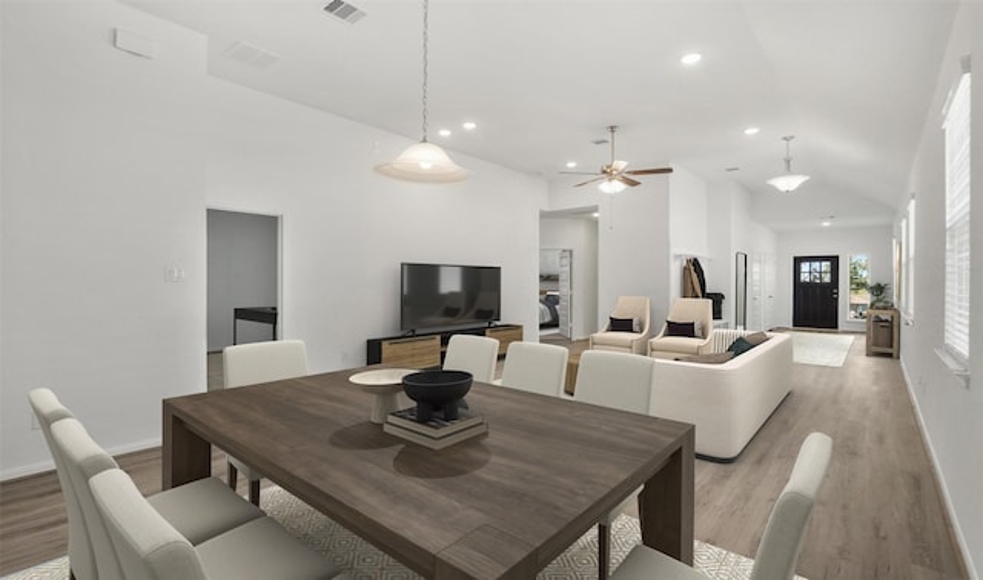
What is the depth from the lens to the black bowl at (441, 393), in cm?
155.6
